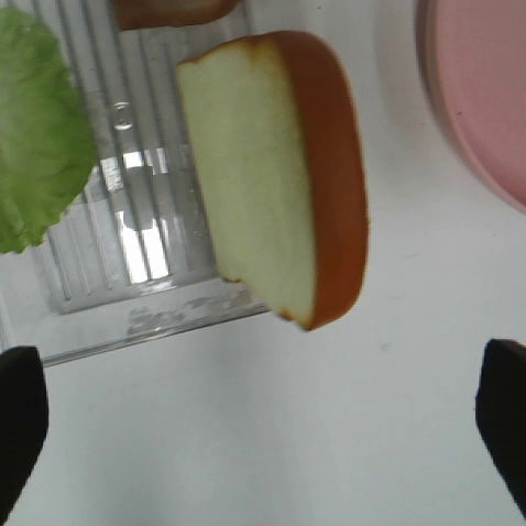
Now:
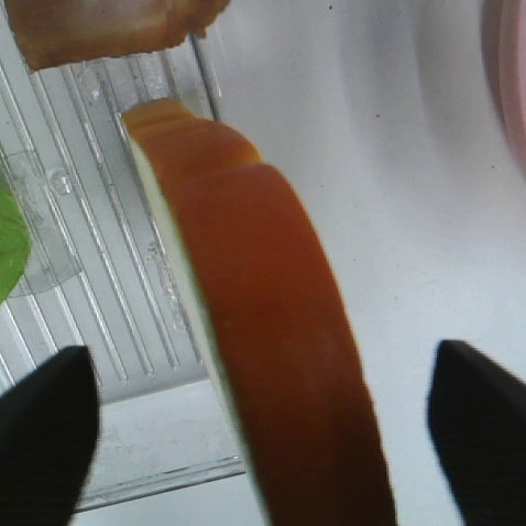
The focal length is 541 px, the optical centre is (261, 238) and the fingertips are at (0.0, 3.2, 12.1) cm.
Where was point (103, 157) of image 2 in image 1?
[156, 101]
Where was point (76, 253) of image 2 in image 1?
[126, 172]
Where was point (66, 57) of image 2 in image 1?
[143, 23]
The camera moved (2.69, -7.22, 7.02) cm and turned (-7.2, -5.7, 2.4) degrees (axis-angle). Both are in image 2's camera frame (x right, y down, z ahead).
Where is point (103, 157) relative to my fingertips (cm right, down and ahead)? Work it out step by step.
In image 1: (156, 101)
Lens distortion: small
Without the rotation = (156, 101) rotated by (7.2, 5.7, -2.4) degrees = (201, 32)
Shift in y = 32 − 157 = -125 px
Pixels from centre = 32 − 238 = -206 px
Depth = (focal length × move down − pixels from centre × move ahead) / shift = (541 × (-7.22) − (-206) × 7.02) / (-125) = (-3906.02 − (-1446.12)) / (-125) = -2459.9 / (-125) = 19.7 cm
Right of the camera = (x − centre x) × depth / focal length = (103 − 261) × 19.7 / 541 = -5.8 cm
Down from the camera = (y − centre y) × depth / focal length = (157 − 238) × 19.7 / 541 = -2.9 cm
From the fingertips = (right, down, depth) − fingertips = (-5.8, -2.9, 19.7) − (0.0, 3.2, 12.1) = (-5.8, -6.1, 7.6) cm
Between the fingers? no
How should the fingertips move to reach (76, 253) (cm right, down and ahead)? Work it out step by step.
In image 1: (126, 172)
Lens distortion: small
Without the rotation = (126, 172) rotated by (7.2, 5.7, -2.4) degrees = (176, 108)
Shift in y = 108 − 253 = -145 px
Pixels from centre = 108 − 238 = -130 px
Depth = (focal length × move down − pixels from centre × move ahead) / shift = (541 × (-7.22) − (-130) × 7.02) / (-145) = (-3906.02 − (-912.6)) / (-145) = -2993.42 / (-145) = 20.6 cm
Right of the camera = (x − centre x) × depth / focal length = (76 − 261) × 20.6 / 541 = -7.0 cm
Down from the camera = (y − centre y) × depth / focal length = (253 − 238) × 20.6 / 541 = 0.6 cm
From the fingertips = (right, down, depth) − fingertips = (-7.0, 0.6, 20.6) − (0.0, 3.2, 12.1) = (-7.0, -2.6, 8.5) cm
Between the fingers? no
